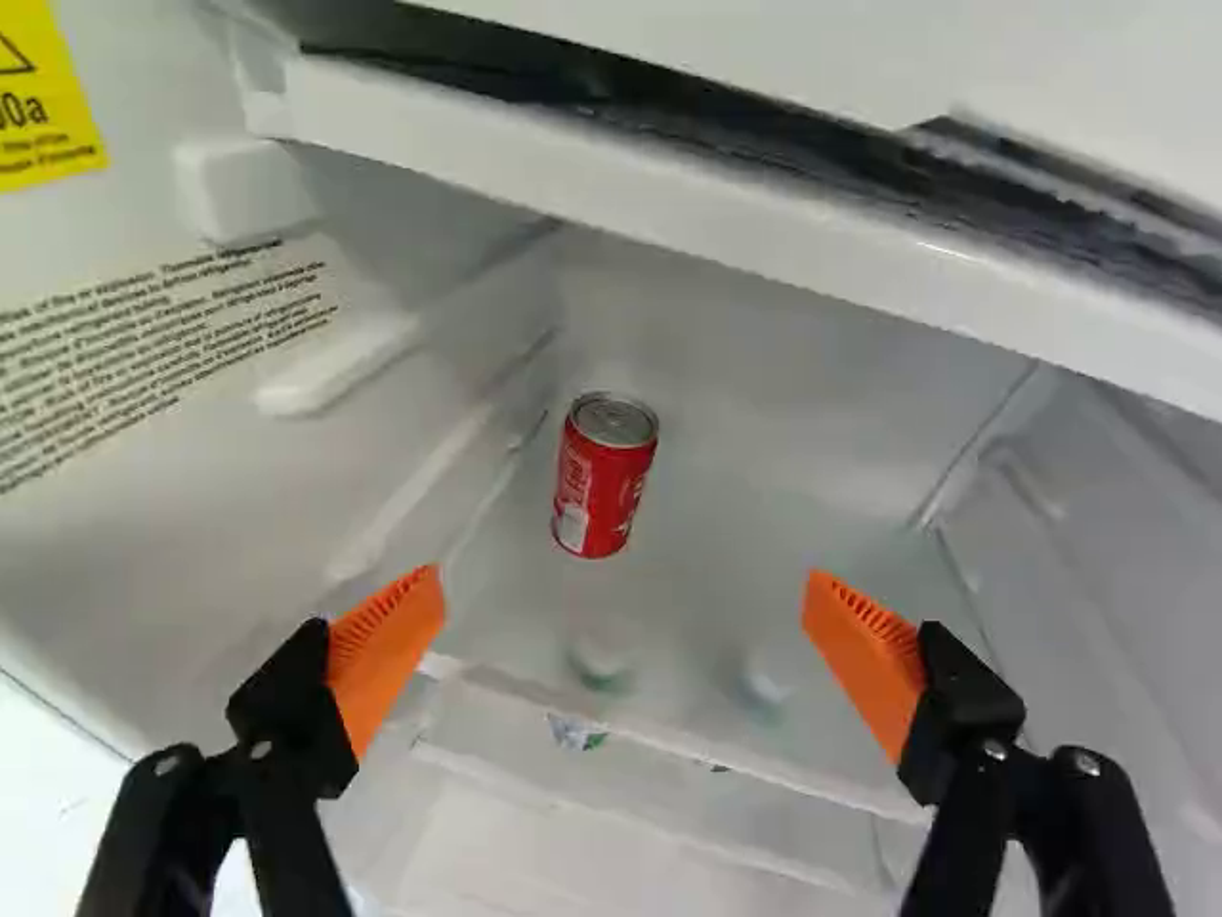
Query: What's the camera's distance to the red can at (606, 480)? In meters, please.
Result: 0.270 m
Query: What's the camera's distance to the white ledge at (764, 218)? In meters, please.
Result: 0.089 m
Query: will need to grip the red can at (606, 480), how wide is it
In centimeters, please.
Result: 5.4 cm
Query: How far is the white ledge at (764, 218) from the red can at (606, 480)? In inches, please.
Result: 7.6 in
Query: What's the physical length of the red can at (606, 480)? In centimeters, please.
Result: 11.1 cm
